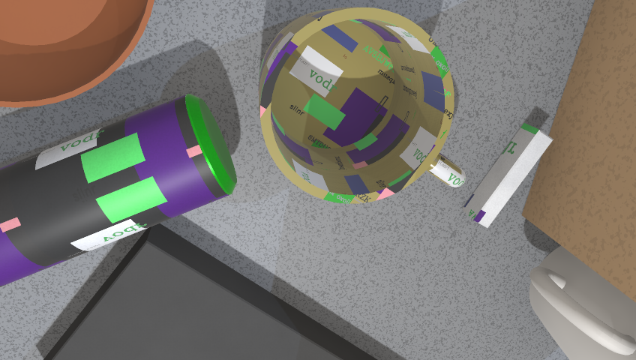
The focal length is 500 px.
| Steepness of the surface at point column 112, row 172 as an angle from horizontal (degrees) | 24 |
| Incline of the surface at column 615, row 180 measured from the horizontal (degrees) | 90 |
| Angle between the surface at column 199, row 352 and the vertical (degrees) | 90 |
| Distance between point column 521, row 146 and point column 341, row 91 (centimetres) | 11 |
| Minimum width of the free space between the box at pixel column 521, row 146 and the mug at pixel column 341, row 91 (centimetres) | 4 |
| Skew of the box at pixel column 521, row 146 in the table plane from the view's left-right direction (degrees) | 58 |
